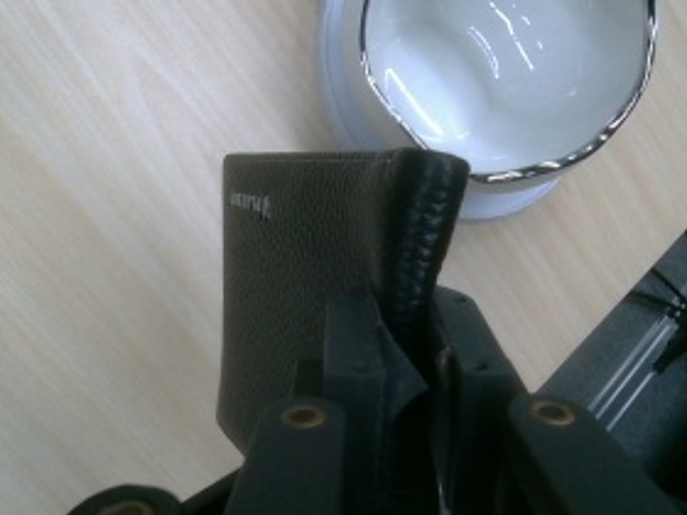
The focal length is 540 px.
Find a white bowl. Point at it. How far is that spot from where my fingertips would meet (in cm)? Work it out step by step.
Where the fingertips would meet: at (389, 325), depth ≈ 11.2 cm
White bowl: at (499, 82), depth ≈ 29.6 cm
Ahead = object depth - fingertip depth = 29.6 - 11.2 = 18.4 cm
Right of the fingertips ≈ 7.6 cm
Down from the fingertips ≈ -12.5 cm
Total distance = √(ahead² + right² + down²) = √(18.4² + 7.6² + (-12.5)²) = 23.5 cm
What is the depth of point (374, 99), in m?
0.22
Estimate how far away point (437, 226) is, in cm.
9.1
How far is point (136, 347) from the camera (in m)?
0.26
